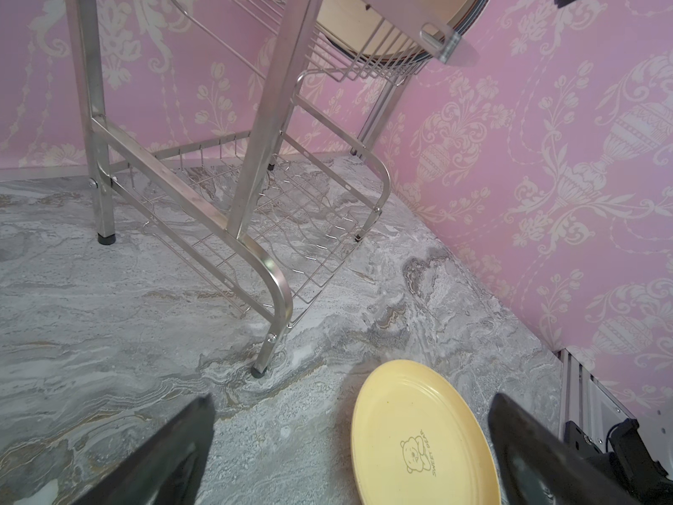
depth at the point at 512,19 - 0.56 m
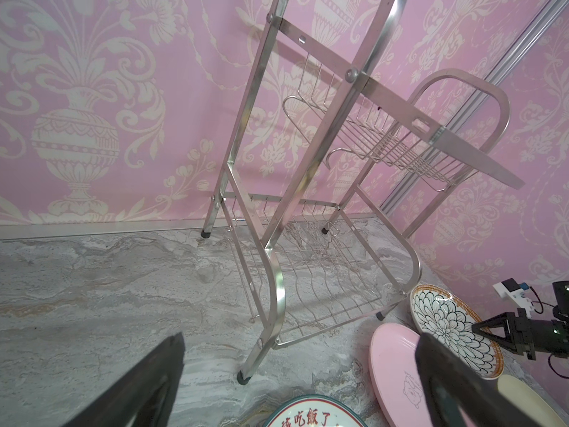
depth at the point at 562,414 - 0.52 m
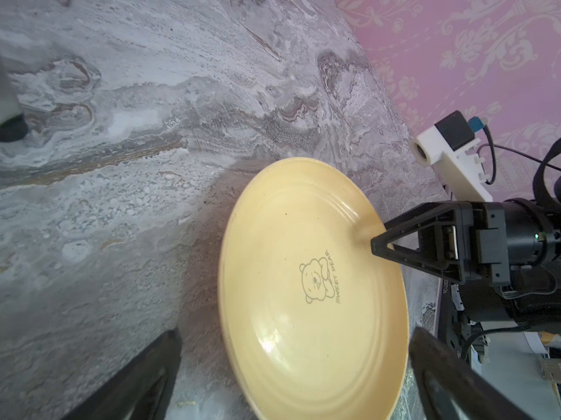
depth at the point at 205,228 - 0.17 m
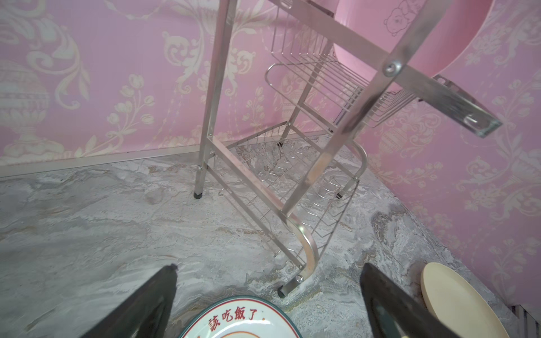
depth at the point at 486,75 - 0.51 m
